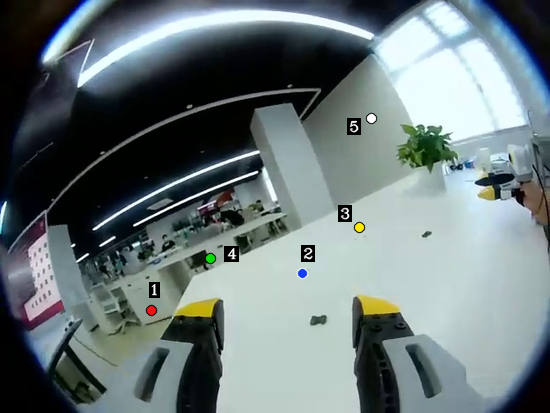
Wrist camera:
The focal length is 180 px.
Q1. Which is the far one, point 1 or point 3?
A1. point 1

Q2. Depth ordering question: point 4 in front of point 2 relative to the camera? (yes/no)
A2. no

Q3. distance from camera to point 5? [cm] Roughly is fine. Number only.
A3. 211

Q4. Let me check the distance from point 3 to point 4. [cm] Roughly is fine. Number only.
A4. 187

